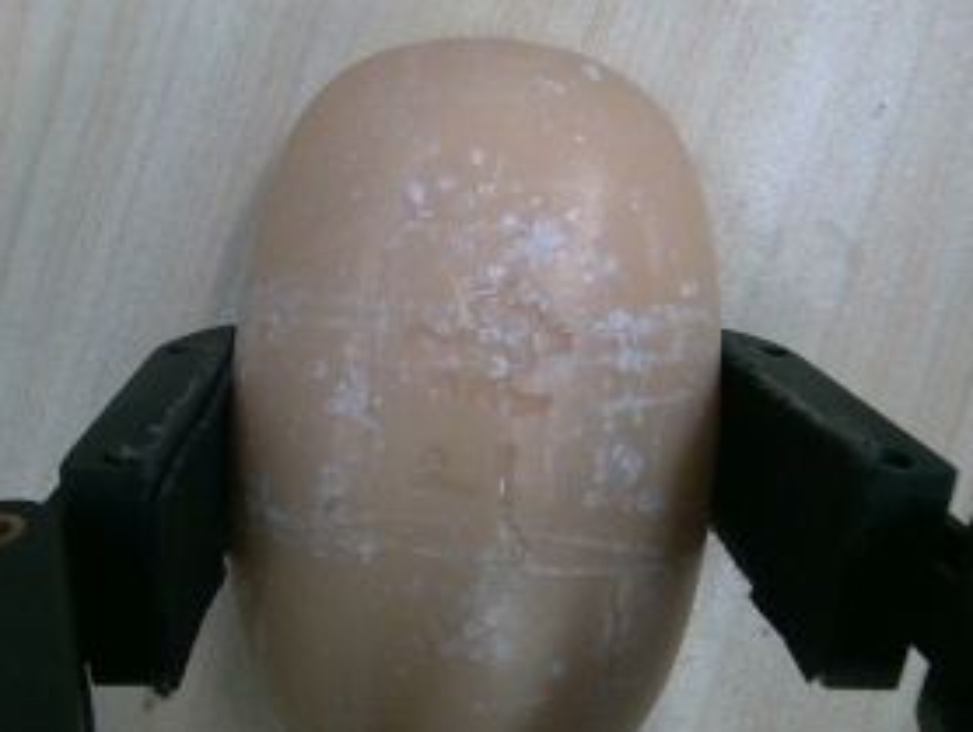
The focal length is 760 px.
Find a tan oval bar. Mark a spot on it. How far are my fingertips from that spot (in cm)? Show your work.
Where the fingertips would meet: pixel (464, 383), depth ≈ 11.4 cm
Tan oval bar: pixel (481, 387), depth ≈ 7.1 cm
Ahead = object depth − fingertip depth = 7.1 − 11.4 = -4.3 cm
Right of the fingertips ≈ -0.2 cm
Down from the fingertips ≈ -0.2 cm
Total distance = √(ahead² + right² + down²) = √((-4.3)² + (-0.2)² + (-0.2)²) = 4.3 cm
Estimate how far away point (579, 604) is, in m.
0.07
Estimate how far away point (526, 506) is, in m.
0.07
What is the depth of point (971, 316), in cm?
10.8
